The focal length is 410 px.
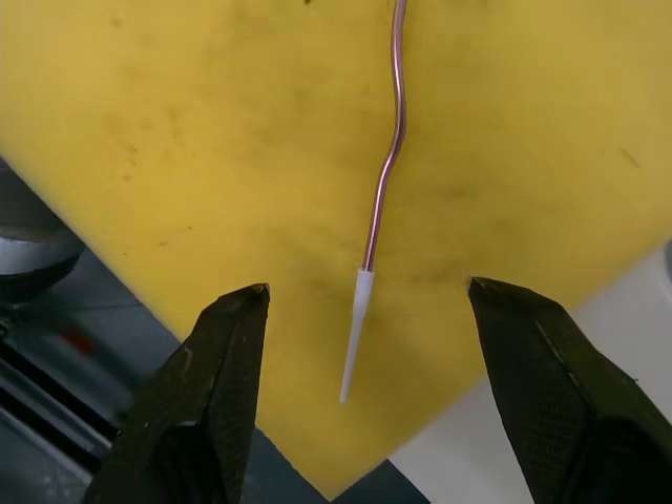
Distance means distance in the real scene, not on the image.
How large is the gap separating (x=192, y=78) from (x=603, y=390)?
12.1 centimetres

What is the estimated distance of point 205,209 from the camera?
0.411ft

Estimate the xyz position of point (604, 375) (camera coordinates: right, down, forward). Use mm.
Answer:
(42, 18, 63)

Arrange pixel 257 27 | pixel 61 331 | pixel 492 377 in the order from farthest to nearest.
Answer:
pixel 61 331, pixel 257 27, pixel 492 377

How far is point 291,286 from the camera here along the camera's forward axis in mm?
127

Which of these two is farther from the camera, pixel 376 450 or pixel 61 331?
pixel 61 331

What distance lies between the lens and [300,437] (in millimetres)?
135

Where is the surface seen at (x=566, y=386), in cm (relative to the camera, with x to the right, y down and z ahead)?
(3.6, 2.0, 6.3)

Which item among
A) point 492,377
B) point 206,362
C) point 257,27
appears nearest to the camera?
point 206,362

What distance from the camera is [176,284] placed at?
12.9 centimetres

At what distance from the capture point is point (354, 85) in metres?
0.114

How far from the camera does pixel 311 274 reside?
0.414 feet

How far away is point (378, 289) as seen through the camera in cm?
12.5

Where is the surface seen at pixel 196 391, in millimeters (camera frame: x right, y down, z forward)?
(-21, 20, 62)

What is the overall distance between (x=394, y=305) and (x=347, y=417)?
40 millimetres

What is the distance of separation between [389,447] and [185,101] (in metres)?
0.126

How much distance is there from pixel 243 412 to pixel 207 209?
69mm

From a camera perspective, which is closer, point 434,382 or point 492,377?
point 492,377

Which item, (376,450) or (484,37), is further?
(376,450)

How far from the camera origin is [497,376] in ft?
0.293

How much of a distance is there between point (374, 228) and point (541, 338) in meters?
0.061

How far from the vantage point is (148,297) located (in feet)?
0.426

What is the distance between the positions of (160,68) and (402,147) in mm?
73
